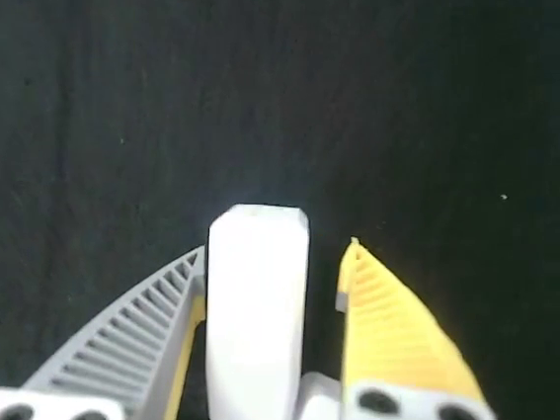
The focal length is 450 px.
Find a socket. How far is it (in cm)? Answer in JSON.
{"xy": [256, 325], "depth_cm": 9.8}
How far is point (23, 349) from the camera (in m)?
0.134
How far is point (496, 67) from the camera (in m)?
0.134
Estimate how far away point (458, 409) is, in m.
0.074
